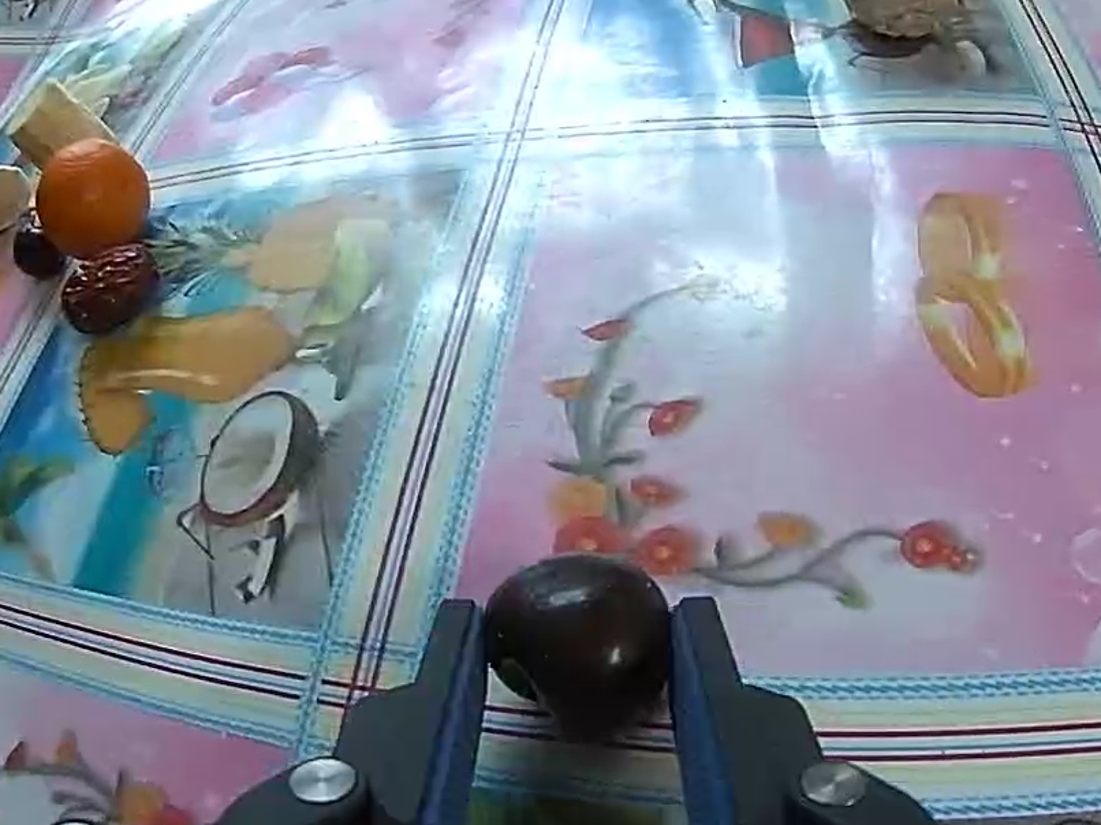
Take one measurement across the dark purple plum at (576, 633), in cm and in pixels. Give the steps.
Actual size ≈ 2.7 cm
Endpoints: (576, 553), (576, 738)
Size in the image = 738 − 553 = 185 px
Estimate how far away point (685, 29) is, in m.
0.225
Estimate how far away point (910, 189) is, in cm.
17.3
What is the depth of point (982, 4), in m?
0.208
